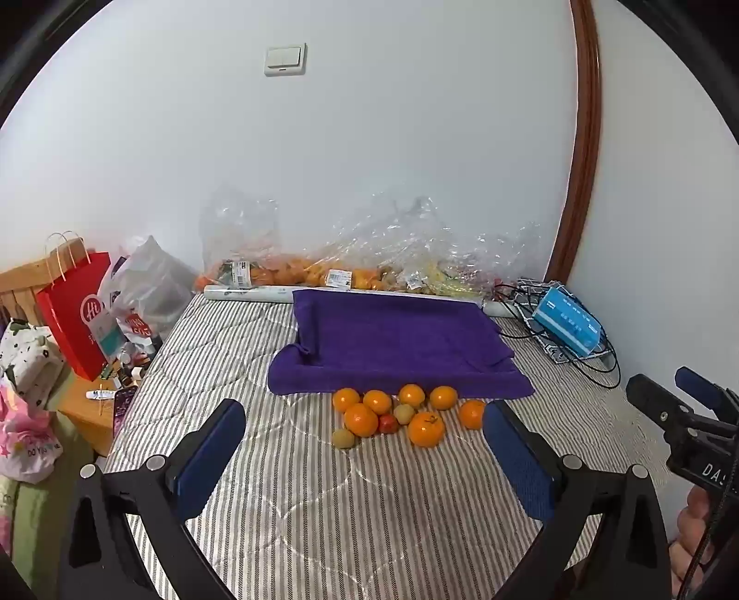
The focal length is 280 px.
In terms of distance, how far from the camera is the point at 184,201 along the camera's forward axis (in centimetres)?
54.0

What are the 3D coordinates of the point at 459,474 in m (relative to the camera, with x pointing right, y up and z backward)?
(0.110, -0.178, -0.280)

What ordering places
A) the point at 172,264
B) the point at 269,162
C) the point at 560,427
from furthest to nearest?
the point at 172,264, the point at 269,162, the point at 560,427

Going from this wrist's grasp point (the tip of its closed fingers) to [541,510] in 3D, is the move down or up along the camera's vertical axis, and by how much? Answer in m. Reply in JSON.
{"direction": "down", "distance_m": 0.020}

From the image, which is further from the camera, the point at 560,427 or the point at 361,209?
the point at 361,209

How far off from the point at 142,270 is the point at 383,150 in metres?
0.586

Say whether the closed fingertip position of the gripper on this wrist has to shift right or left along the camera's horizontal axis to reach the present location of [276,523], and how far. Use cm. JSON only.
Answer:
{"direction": "left", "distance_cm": 8.7}

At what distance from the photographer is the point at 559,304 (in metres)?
0.485

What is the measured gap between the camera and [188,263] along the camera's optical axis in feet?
2.063

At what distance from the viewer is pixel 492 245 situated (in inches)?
22.80

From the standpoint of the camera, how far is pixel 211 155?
0.493 m

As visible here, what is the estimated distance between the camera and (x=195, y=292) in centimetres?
53.9

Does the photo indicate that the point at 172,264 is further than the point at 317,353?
Yes

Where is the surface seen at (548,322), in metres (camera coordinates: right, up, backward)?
(0.384, -0.004, -0.506)

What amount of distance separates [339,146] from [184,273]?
1.665 ft

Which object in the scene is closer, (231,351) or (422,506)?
(422,506)

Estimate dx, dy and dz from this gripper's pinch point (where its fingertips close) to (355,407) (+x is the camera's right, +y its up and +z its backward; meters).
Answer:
(-0.010, -0.067, -0.191)

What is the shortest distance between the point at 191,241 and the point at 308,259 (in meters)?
0.314

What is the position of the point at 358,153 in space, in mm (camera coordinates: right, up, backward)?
(-14, 364, -541)

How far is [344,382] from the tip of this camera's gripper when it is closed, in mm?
240

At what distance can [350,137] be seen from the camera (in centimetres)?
51.9

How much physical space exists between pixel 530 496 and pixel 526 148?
0.781m

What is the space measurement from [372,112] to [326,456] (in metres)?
0.635

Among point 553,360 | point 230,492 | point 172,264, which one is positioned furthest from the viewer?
point 172,264

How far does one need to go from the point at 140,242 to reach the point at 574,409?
3.438ft

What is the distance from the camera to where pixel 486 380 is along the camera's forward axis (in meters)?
0.375

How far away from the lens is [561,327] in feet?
1.592
